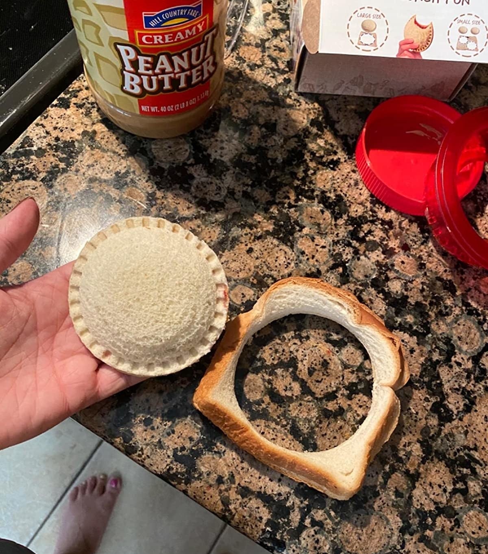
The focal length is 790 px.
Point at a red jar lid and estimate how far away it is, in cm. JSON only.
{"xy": [408, 151], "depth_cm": 53.1}
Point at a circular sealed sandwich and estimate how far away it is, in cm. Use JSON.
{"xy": [147, 297], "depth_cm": 41.8}
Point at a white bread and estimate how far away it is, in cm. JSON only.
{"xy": [384, 401], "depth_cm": 45.8}
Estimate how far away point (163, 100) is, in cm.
46.5
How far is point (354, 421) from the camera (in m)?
0.475
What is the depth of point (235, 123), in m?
0.536
